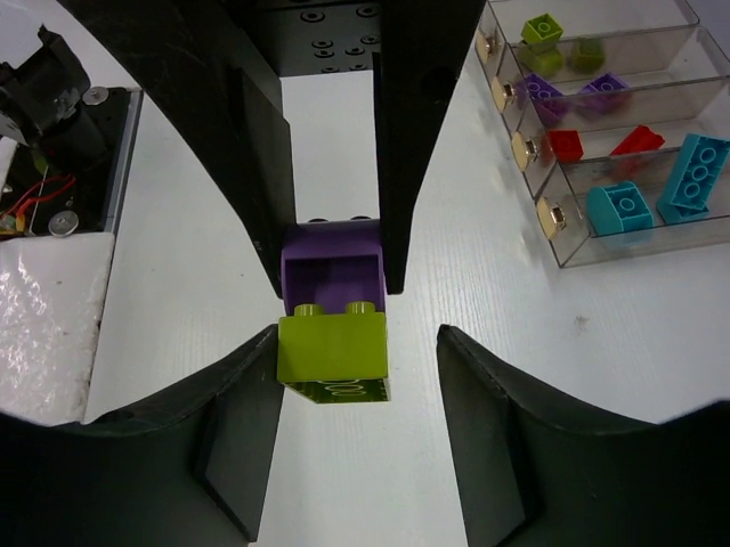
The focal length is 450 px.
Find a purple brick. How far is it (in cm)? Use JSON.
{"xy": [331, 259], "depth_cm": 14.2}
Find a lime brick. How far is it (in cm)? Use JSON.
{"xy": [333, 356], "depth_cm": 12.7}
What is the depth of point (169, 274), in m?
0.430
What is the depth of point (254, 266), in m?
0.433
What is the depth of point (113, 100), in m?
0.522
